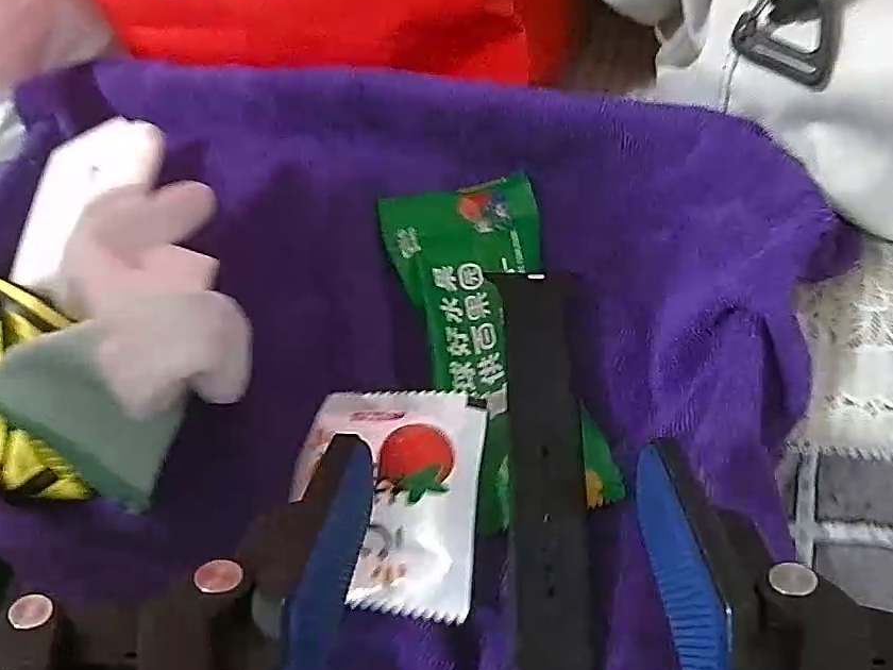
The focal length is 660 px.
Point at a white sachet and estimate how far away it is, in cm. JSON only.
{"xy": [417, 498], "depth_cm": 16.6}
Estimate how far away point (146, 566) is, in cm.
16.7
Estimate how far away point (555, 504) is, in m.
0.17
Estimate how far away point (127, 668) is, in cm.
6.1
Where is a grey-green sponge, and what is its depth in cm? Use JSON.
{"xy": [88, 412], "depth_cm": 16.5}
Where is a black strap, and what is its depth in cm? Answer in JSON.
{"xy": [546, 466], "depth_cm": 17.3}
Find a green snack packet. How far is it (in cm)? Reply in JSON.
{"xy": [460, 285], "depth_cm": 21.4}
